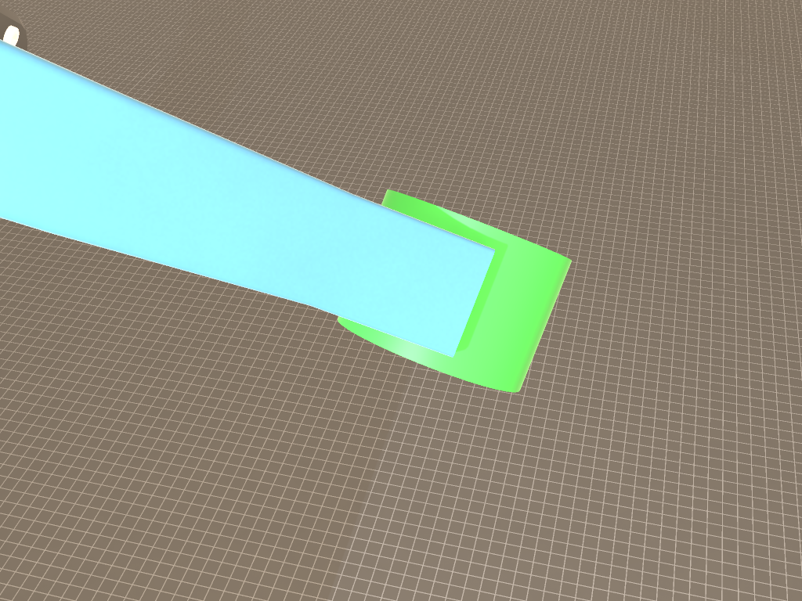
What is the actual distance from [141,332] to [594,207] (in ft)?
2.88

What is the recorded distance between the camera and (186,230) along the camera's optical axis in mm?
163

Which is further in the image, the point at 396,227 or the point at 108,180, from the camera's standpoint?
the point at 396,227

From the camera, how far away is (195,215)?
0.534 feet

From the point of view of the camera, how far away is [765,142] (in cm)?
202.6

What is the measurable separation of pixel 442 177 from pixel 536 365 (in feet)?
1.87

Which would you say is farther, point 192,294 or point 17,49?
point 192,294

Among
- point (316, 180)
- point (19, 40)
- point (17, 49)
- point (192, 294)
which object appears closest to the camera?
point (17, 49)

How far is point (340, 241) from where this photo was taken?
0.18m

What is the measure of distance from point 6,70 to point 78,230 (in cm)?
2.7

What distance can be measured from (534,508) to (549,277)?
45.45 inches

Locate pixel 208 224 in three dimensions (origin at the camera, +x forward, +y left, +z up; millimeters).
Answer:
(164, 33, 13)

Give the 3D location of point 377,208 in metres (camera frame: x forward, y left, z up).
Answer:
(0.176, 0.004, 0.017)

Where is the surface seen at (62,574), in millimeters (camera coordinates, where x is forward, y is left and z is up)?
(1234, 438, -354)

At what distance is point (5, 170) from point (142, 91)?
222.4 cm

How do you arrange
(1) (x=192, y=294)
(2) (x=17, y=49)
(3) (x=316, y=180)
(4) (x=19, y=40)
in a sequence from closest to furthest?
(2) (x=17, y=49) → (3) (x=316, y=180) → (4) (x=19, y=40) → (1) (x=192, y=294)

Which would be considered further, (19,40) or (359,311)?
(19,40)

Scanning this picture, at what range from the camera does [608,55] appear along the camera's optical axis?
2.35 metres

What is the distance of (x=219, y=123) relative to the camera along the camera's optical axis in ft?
6.98

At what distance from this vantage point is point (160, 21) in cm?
255.6

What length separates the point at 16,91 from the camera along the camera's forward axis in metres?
0.15

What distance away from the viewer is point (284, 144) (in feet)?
6.74
